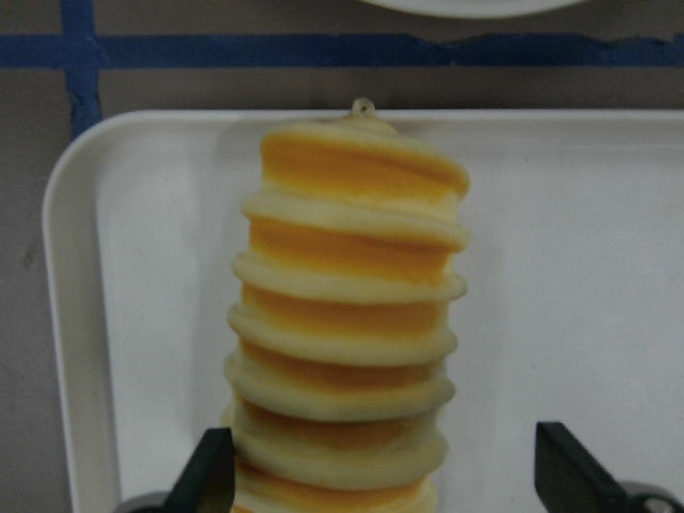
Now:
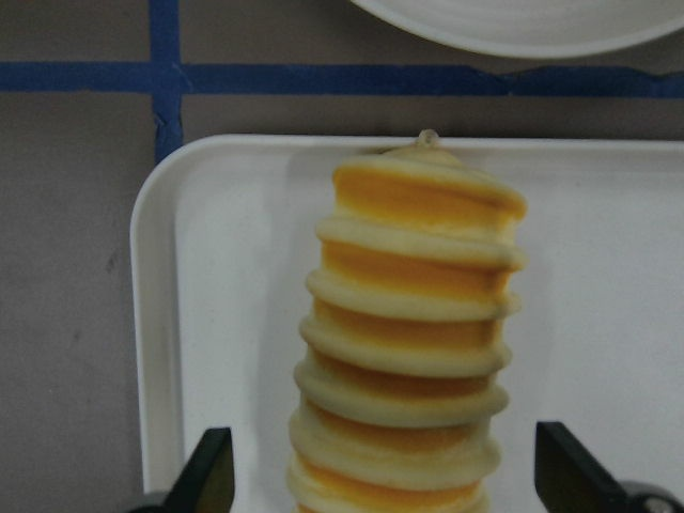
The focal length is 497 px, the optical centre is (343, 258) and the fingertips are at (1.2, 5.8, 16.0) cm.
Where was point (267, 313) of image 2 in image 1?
[198, 305]
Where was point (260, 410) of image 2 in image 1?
[196, 411]
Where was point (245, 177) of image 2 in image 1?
[170, 158]
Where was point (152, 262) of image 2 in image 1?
[70, 253]
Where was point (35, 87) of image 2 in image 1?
out of view
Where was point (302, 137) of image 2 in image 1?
[227, 110]
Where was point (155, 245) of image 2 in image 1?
[73, 234]
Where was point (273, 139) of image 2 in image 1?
[194, 113]
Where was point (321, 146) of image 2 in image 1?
[250, 121]
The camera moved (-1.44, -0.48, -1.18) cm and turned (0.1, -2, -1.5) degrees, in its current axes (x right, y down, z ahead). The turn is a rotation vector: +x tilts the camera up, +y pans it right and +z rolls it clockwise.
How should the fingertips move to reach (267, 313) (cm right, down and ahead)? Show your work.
In image 1: (198, 305)
Lens distortion: small
With the camera's turn undone = (198, 305) rotated by (-0.1, 2, 1.5) degrees = (215, 302)
Shift in x = 215 − 267 = -52 px
Pixels from centre = 215 − 343 = -128 px
Depth = (focal length × move right − pixels from centre × move ahead) / shift = (497 × (-1.44) − (-128) × (-1.18)) / (-52) = (-715.68 − 151.04) / (-52) = -866.72 / (-52) = 16.7 cm
Right of the camera = (x − centre x) × depth / focal length = (267 − 343) × 16.7 / 497 = -2.6 cm
Down from the camera = (y − centre y) × depth / focal length = (313 − 258) × 16.7 / 497 = 1.8 cm
Offset = (right, down, depth) − fingertips = (-2.6, 1.8, 16.7) − (1.2, 5.8, 16.0) = (-3.8, -4.0, 0.7) cm
Between the fingers? no
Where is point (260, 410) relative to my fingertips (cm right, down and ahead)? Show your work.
In image 1: (196, 411)
Lens distortion: small
With the camera's turn undone = (196, 411) rotated by (-0.1, 2, 1.5) degrees = (211, 407)
Shift in x = 211 − 260 = -49 px
Pixels from centre = 211 − 343 = -132 px
Depth = (focal length × move right − pixels from centre × move ahead) / shift = (497 × (-1.44) − (-132) × (-1.18)) / (-49) = (-715.68 − 155.76) / (-49) = -871.44 / (-49) = 17.8 cm
Right of the camera = (x − centre x) × depth / focal length = (260 − 343) × 17.8 / 497 = -3.0 cm
Down from the camera = (y − centre y) × depth / focal length = (410 − 258) × 17.8 / 497 = 5.4 cm
Offset = (right, down, depth) − fingertips = (-3.0, 5.4, 17.8) − (1.2, 5.8, 16.0) = (-4.2, -0.4, 1.8) cm
Between the fingers? no
